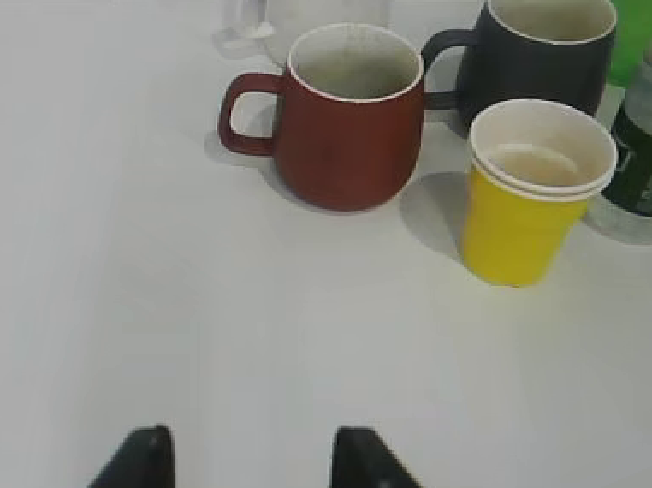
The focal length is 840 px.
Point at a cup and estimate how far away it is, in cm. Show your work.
Position in the image: (343, 148)
Opposite edges: (284, 183), (388, 29)
Apparent size = sqrt((388 - 284)**2 + (183 - 29)**2) = 186 px
Physical size ~ 10.8 cm
Depth = focal length * physical size / apparent size = 840 * 10.8 / 186 = 48.8 cm
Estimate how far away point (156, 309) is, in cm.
45.1
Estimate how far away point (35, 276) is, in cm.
46.7
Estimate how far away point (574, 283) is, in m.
0.467
